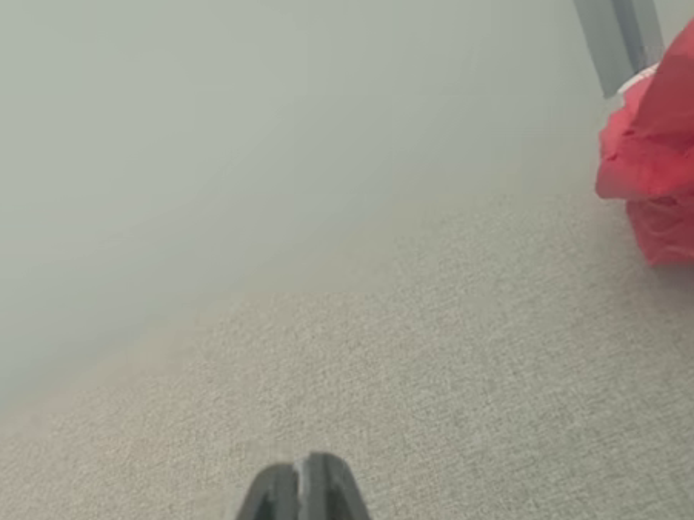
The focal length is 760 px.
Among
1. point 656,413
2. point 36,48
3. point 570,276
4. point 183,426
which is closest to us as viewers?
point 656,413

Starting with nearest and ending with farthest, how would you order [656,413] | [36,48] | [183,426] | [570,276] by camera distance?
[656,413] < [570,276] < [183,426] < [36,48]

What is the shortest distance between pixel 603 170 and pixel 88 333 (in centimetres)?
78.5

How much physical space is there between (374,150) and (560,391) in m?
0.589

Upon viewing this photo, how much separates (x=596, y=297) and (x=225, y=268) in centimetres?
62.3

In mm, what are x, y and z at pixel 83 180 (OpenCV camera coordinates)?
(-291, -86, 850)

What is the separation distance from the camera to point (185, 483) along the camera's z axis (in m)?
0.339

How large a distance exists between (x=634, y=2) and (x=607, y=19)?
0.027 m

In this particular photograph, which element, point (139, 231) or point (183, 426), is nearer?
point (183, 426)

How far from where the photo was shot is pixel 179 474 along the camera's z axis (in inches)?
13.74

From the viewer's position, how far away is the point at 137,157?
2.755ft

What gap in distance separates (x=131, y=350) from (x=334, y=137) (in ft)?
1.258

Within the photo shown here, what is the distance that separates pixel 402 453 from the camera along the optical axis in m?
0.290

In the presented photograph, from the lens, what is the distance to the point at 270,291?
49.6 centimetres

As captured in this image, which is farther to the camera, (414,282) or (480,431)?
(414,282)

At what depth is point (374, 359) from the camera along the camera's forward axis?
0.354 m

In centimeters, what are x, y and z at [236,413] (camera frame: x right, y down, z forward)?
(-5.6, 7.6, 37.1)

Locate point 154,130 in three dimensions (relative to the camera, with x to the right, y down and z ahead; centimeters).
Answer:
(-20.4, -13.4, 82.9)

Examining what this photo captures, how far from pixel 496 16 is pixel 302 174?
242 mm

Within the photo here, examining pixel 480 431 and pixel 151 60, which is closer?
pixel 480 431

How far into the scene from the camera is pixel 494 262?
1.253ft

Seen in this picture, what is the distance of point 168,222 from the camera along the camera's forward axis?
2.864ft

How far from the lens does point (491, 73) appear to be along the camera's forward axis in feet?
2.679
